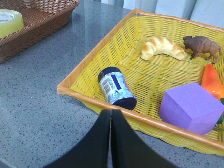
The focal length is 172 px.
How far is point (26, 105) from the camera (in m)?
0.31
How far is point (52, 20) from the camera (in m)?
0.47
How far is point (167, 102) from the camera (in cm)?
27.0
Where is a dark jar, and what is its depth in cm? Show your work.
Pixel: (116, 88)
Endpoints: (105, 96), (126, 84)
Size in pixels = √((126 - 105)² + (96 - 84)²) = 24 px
Actual size ≈ 4.0 cm
Depth = focal length × actual size / size in pixels = 172 × 4.0 / 24 = 28.7 cm
